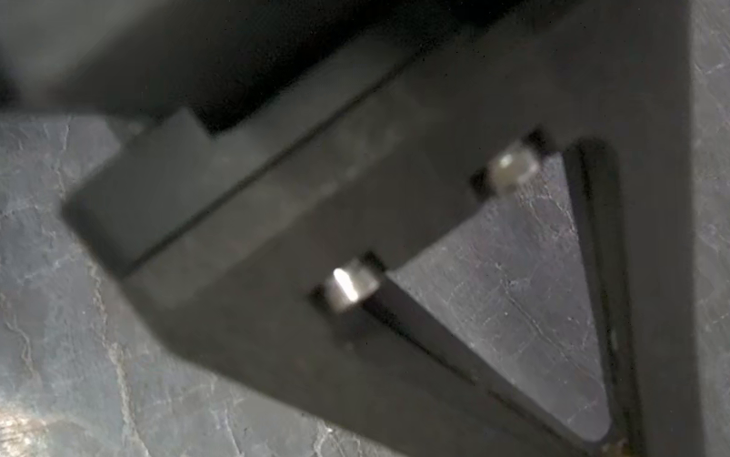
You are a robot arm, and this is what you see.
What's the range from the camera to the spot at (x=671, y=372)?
About 0.074 m
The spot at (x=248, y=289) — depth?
About 0.065 m
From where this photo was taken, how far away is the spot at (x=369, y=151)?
About 0.061 m
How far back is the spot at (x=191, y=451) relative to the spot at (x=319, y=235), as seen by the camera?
About 0.236 m
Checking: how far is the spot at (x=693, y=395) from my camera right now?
About 0.075 m
